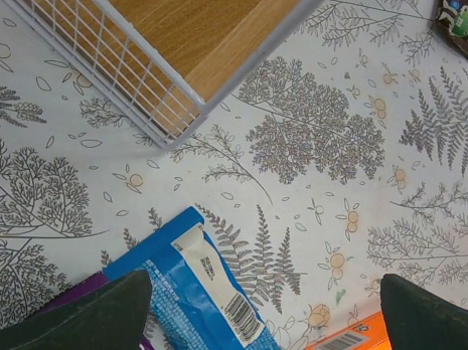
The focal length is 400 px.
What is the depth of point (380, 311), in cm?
31.7
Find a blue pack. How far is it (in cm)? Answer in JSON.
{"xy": [211, 324], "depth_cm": 23.6}
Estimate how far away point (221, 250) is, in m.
0.26
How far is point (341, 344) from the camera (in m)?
0.28
